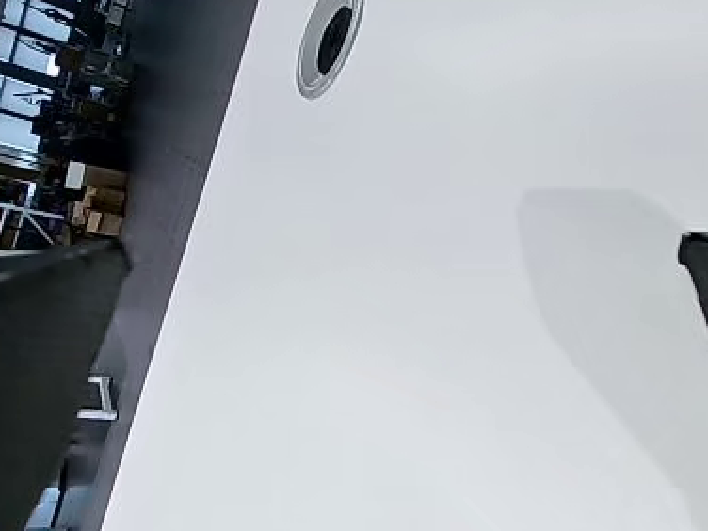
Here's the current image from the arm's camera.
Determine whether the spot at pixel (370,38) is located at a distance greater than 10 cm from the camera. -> Yes.
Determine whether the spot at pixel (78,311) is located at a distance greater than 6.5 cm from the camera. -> Yes.
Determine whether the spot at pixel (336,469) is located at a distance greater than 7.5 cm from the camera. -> Yes.
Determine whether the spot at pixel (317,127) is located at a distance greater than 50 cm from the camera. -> No.
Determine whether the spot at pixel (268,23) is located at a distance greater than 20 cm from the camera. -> Yes.
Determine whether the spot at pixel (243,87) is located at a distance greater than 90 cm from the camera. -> No.
